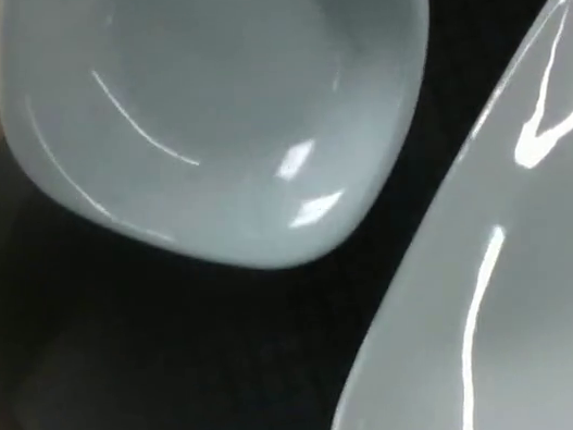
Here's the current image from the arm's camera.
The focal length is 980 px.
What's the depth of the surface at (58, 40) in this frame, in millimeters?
318 millimeters
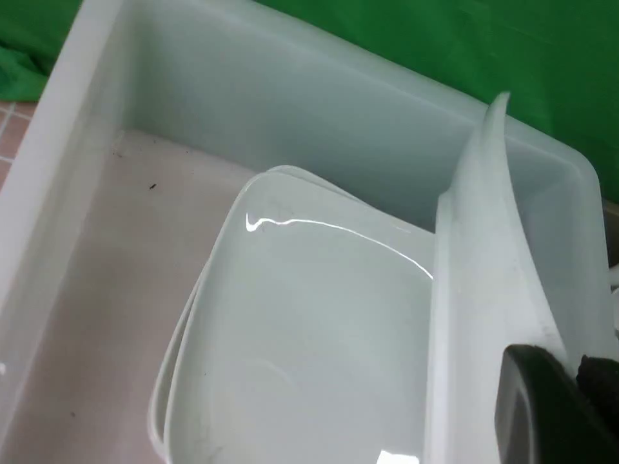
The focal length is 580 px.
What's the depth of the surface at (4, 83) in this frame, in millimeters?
444 millimeters
